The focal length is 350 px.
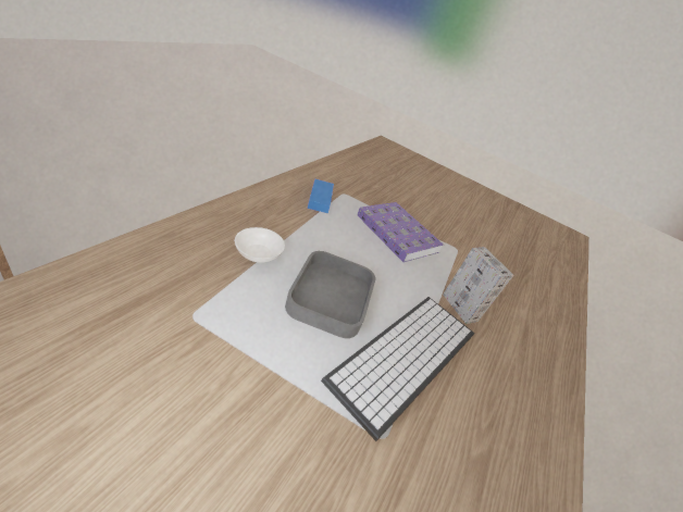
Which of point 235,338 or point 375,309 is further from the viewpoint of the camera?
point 375,309

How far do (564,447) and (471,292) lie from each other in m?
0.328

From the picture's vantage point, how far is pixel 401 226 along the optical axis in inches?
40.44

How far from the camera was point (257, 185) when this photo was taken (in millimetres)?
1054

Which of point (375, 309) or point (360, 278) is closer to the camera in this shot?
point (375, 309)

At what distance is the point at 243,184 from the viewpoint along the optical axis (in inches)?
100.50

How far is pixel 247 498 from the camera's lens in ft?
1.518

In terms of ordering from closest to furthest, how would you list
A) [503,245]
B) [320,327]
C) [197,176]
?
[320,327] → [503,245] → [197,176]

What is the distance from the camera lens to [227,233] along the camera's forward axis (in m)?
0.854

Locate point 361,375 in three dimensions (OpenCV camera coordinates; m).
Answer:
(0.036, 0.211, 0.626)

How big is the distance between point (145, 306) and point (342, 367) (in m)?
0.374

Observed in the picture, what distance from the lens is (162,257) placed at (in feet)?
2.430

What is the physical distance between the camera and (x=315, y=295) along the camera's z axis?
2.511 feet

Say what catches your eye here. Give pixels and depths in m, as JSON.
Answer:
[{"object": "box", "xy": [476, 284], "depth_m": 0.792}, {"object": "tray", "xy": [331, 295], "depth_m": 0.778}, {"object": "keyboard", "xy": [397, 365], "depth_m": 0.663}, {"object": "book", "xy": [399, 230], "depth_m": 1.006}]

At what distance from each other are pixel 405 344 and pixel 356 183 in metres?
0.685

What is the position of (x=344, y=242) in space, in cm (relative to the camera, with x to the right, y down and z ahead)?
(0.7, -3.5, 94.3)

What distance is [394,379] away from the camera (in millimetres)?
641

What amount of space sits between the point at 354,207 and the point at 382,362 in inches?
22.13
